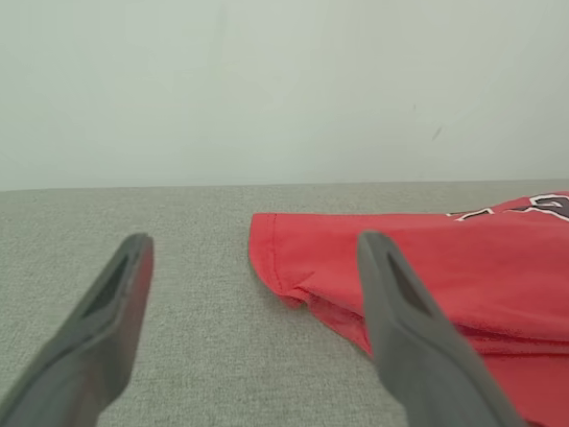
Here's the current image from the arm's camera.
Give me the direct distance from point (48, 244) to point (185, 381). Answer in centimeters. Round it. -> Straight line: 19 centimeters.
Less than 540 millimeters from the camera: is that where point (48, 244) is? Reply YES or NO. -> YES
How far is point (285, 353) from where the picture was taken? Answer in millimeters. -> The depth is 273 millimeters.
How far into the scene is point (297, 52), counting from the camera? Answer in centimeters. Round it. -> 60 centimeters from the camera.
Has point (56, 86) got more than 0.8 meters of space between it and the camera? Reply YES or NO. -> NO
